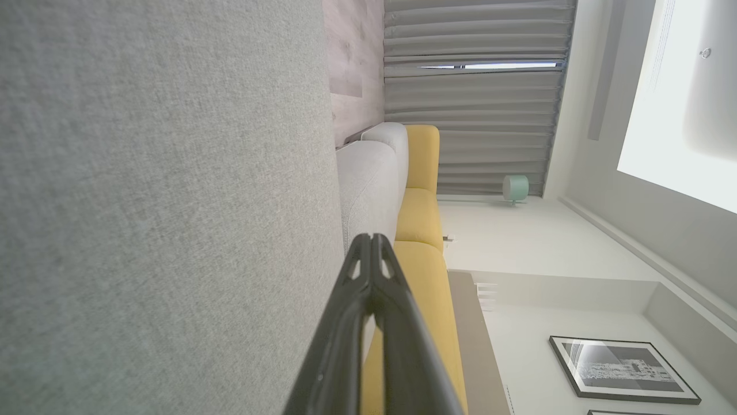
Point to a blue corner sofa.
No blue corner sofa visible.

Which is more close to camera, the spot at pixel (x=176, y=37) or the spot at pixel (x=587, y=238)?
spot at pixel (x=176, y=37)

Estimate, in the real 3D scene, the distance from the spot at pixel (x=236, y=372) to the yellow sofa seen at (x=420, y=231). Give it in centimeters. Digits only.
175.4

